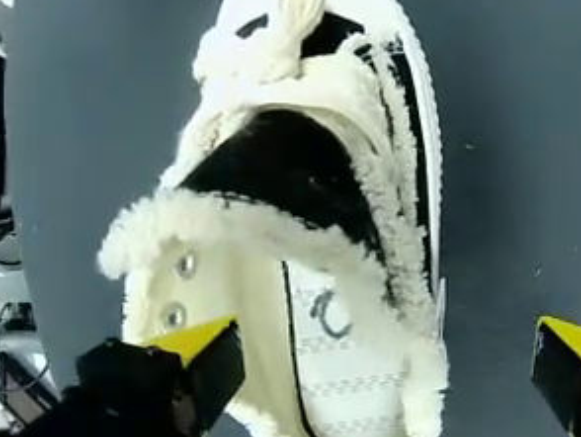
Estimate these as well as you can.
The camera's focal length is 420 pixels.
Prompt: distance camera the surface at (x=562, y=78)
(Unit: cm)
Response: around 17.3 cm

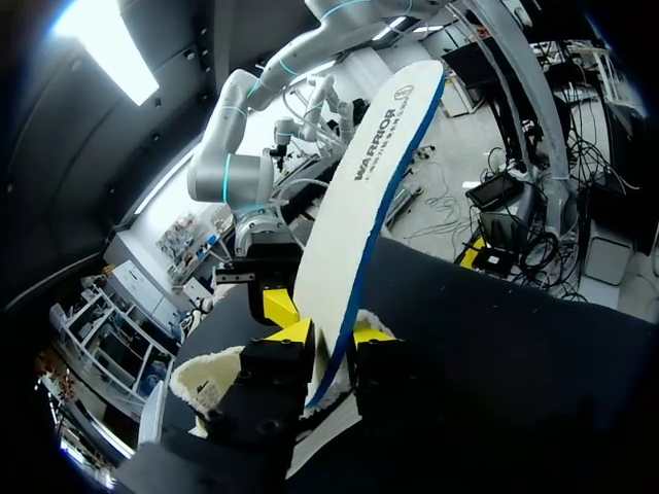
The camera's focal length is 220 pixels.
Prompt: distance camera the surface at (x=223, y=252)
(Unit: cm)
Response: around 410.3 cm

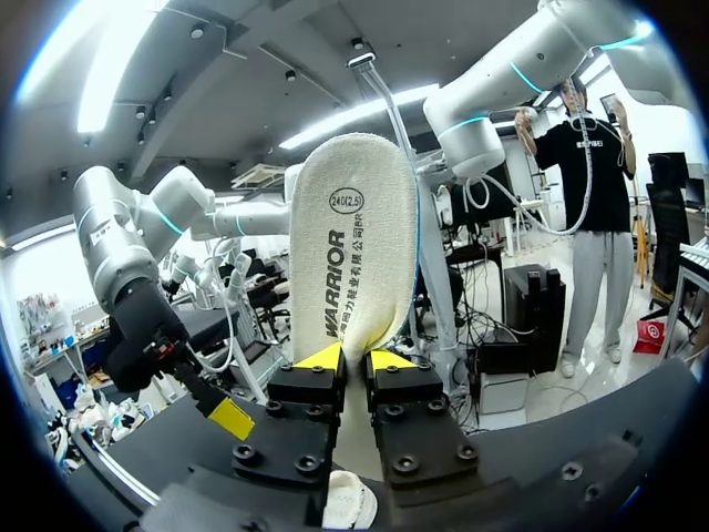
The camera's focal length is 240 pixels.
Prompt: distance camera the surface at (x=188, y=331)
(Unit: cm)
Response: around 104.5 cm

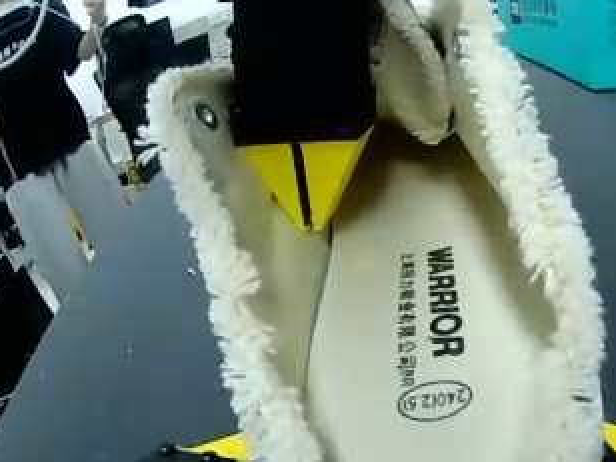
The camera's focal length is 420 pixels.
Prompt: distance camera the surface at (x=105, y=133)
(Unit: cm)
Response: around 296.4 cm

